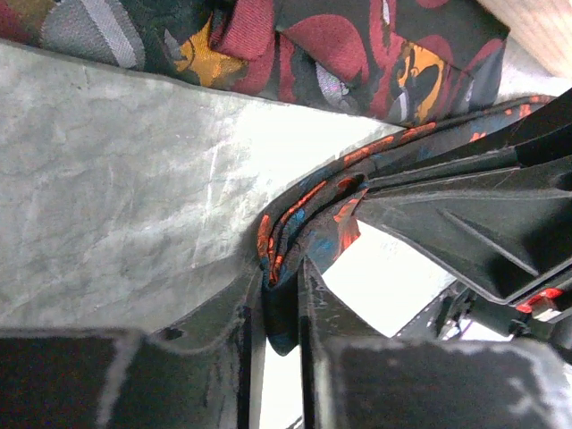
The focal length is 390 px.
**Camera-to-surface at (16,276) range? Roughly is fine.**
That's 9cm.

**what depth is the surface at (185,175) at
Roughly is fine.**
It's roughly 11cm from the lens.

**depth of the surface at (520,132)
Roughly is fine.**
Approximately 15cm.

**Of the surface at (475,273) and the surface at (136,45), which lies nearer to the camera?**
The surface at (136,45) is the nearer one.

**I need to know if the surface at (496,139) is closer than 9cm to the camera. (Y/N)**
N

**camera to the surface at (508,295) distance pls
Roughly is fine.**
Its depth is about 16cm.

